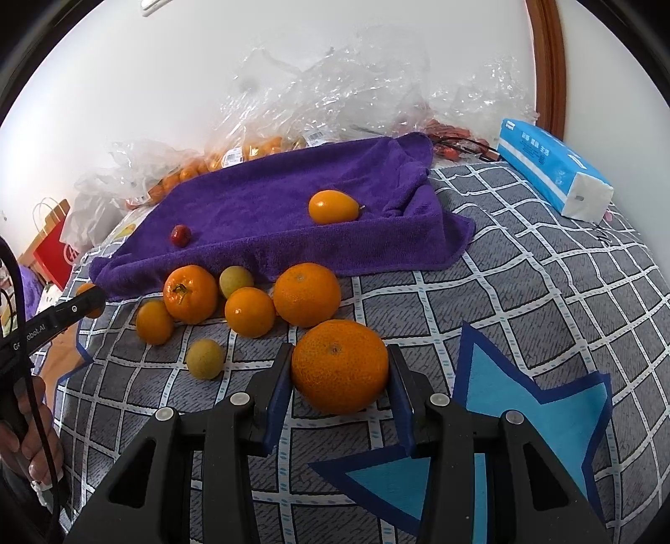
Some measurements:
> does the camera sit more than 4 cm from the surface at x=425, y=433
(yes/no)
yes
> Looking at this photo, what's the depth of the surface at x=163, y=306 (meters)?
It's 0.158 m away.
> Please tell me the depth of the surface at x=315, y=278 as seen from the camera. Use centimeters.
I'd say 14.5 cm.
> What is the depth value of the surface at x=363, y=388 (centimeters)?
8.9 cm from the camera.
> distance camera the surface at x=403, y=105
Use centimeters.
28.7 cm.
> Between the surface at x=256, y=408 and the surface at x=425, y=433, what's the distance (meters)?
Looks like 0.052 m.
